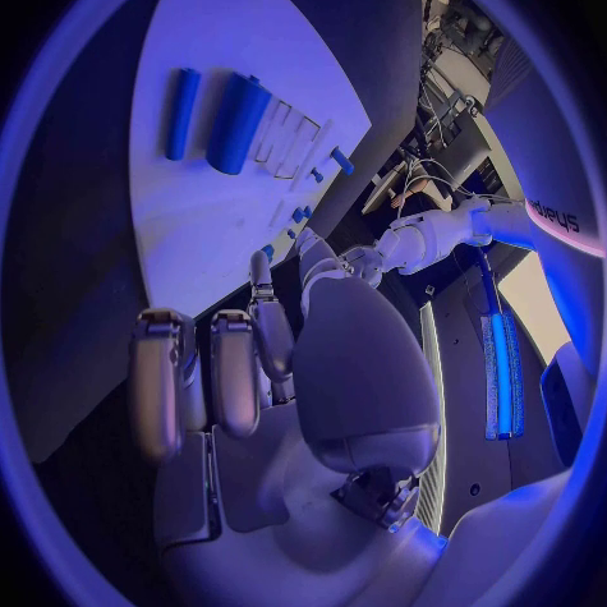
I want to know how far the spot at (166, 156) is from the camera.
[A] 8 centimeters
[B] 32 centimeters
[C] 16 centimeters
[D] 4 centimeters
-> A
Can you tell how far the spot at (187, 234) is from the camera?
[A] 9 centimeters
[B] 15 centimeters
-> B
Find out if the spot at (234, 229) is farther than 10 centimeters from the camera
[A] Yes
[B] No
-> A
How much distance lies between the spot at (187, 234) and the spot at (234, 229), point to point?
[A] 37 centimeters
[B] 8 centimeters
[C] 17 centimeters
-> B
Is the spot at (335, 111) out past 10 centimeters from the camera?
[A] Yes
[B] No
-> A
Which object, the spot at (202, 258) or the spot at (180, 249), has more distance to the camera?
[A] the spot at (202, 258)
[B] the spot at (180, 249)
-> A
